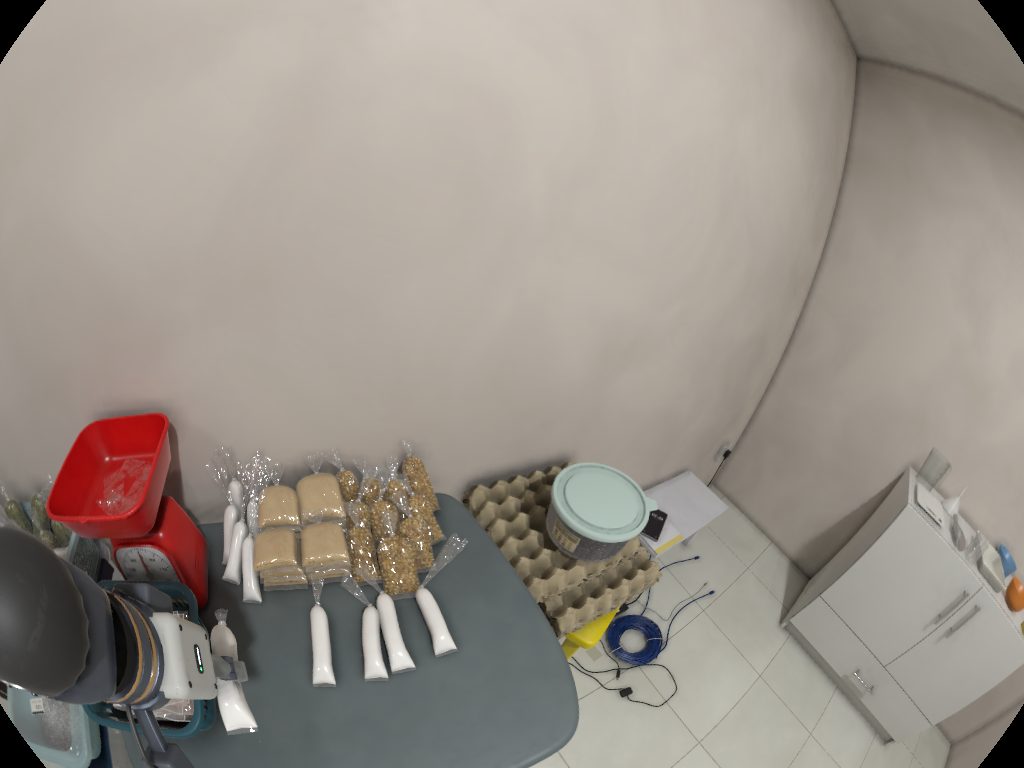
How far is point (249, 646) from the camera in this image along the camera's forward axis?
1.086 feet

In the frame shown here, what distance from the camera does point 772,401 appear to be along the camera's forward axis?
59.16 inches

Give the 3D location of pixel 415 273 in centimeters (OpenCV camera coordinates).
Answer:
(-13.8, -15.8, 49.3)

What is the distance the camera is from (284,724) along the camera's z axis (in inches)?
10.05

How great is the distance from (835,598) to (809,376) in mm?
1001

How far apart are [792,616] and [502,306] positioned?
1698mm

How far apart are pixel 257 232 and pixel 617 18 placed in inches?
25.46

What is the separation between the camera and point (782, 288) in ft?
3.56

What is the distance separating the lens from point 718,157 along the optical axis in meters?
0.62

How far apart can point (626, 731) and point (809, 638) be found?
2.955 ft

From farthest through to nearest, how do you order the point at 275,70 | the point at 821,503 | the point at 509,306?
1. the point at 821,503
2. the point at 509,306
3. the point at 275,70

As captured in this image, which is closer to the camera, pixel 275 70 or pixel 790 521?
pixel 275 70

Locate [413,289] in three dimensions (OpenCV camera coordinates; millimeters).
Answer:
(-143, -138, 505)

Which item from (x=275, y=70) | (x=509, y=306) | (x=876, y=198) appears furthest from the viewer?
(x=876, y=198)

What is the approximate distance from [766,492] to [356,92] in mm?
2171

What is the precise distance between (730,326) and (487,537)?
95.3cm

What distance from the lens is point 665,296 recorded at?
77.5 centimetres

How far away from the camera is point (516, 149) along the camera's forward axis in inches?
17.82

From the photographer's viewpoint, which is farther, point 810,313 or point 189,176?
point 810,313

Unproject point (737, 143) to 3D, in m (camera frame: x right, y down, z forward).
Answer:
(0.541, -0.577, 0.620)

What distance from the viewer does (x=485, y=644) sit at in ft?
1.46

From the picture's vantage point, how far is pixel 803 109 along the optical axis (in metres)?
0.65

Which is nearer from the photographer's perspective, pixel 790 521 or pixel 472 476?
pixel 472 476
